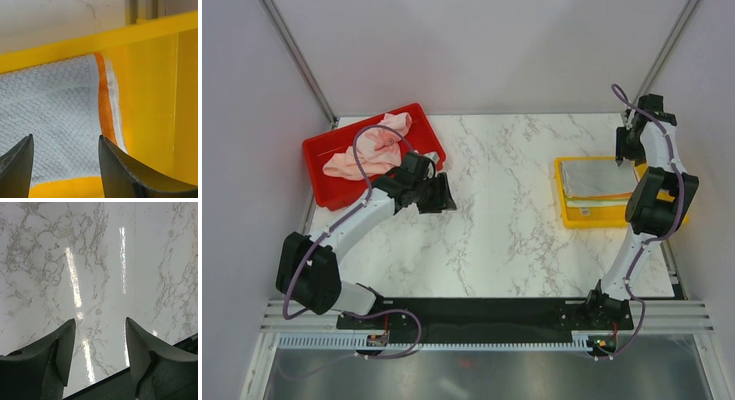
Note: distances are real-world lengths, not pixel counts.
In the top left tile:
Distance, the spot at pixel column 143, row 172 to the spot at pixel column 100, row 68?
That's roughly 11.3 centimeters.

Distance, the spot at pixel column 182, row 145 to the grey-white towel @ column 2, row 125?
That's roughly 22.0 centimeters.

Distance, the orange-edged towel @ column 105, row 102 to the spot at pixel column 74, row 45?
That's roughly 6.2 centimeters.

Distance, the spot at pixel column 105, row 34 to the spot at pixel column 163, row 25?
That's roughly 4.3 centimeters.

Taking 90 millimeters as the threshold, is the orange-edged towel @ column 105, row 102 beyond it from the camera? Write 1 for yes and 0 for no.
1

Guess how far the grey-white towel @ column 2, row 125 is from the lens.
Approximately 15.7 centimeters.

